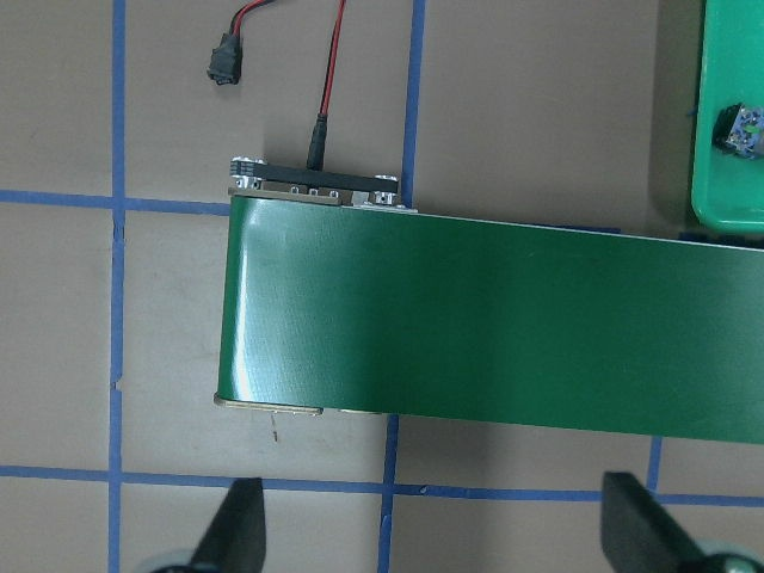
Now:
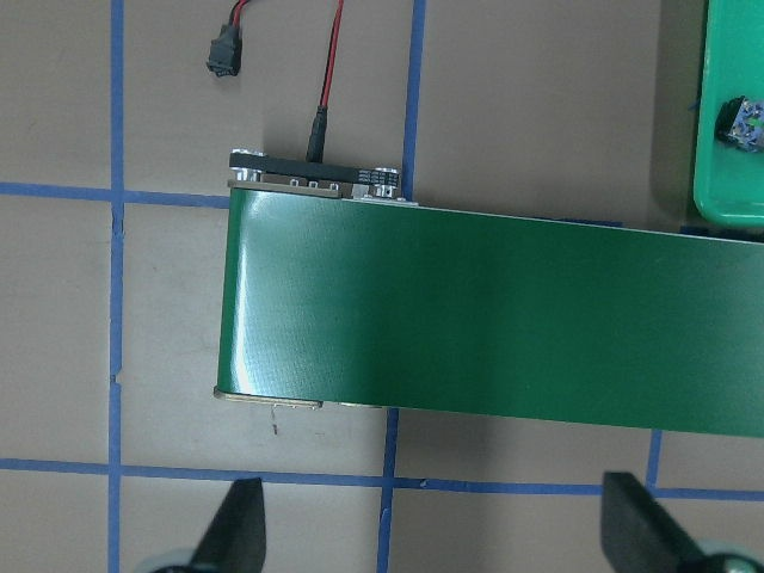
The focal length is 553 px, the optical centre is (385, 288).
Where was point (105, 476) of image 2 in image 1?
[105, 484]
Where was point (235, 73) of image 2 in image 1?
[236, 81]
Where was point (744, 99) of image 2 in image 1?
[741, 106]
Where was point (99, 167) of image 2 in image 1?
[100, 175]
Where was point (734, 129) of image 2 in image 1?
[732, 136]
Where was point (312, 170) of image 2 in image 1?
[312, 177]
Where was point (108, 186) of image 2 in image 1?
[109, 194]
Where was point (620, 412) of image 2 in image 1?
[619, 418]
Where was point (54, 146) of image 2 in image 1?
[55, 154]
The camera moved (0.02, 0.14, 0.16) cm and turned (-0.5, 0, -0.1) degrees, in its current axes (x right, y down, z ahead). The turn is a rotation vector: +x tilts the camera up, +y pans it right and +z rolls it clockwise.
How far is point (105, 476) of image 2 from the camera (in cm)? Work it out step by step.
Match in image 1: (105, 484)
Lens distortion: small
Without the rotation = (105, 484) rotated by (0.5, 0, 0.1) degrees = (106, 478)
Shift in y = 478 − 476 = 2 px, too small to triangulate
Depth ≈ 48.6 cm
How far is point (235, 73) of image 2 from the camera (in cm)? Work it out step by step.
Match in image 1: (236, 81)
Lens distortion: small
Without the rotation = (236, 81) rotated by (0.5, 0, 0.1) degrees = (236, 75)
Shift in y = 75 − 73 = 2 px, too small to triangulate
Depth ≈ 44.4 cm
